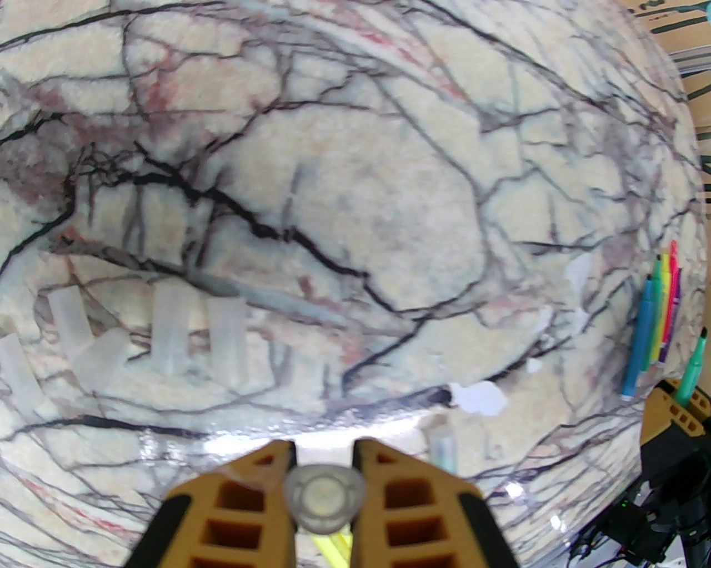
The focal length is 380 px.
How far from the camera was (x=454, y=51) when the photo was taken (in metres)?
0.171

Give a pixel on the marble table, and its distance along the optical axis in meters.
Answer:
(356,166), 0.161 meters

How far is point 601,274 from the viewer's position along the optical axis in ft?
0.719

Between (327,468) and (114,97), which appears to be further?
(114,97)

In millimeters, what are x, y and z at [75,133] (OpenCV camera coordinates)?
(-109, -61, 126)

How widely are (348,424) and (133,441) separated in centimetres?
10.5

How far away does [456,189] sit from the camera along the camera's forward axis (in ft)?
0.577

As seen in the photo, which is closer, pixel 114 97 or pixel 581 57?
pixel 114 97

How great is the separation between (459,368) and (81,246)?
19.3cm

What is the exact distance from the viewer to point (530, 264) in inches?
7.64

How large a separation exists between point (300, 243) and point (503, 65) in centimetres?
17.0

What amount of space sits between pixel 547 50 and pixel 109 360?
13.15 inches

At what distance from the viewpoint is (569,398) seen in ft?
0.722

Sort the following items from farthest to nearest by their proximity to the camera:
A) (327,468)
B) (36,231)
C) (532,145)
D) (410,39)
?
(532,145) > (410,39) > (36,231) > (327,468)

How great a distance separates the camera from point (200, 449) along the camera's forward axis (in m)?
0.151

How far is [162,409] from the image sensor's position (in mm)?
146

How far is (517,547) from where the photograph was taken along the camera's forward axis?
0.763ft

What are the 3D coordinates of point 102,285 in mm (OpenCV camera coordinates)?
(-93, 5, 135)
